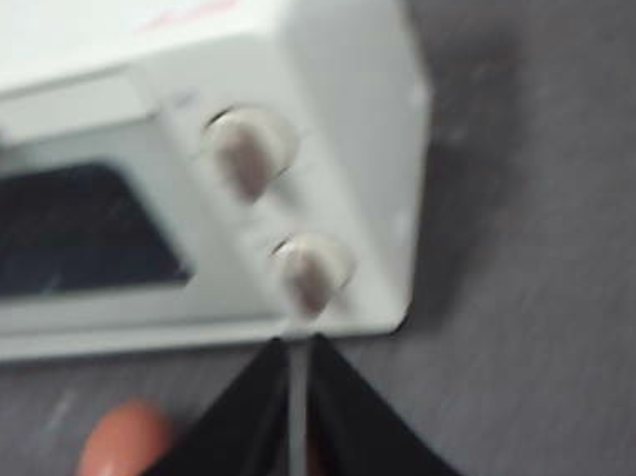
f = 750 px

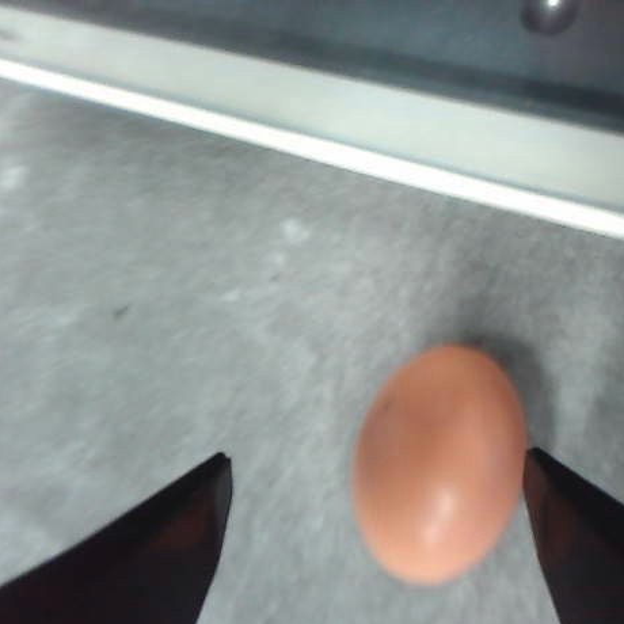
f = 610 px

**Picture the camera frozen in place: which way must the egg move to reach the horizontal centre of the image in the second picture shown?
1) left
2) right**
1

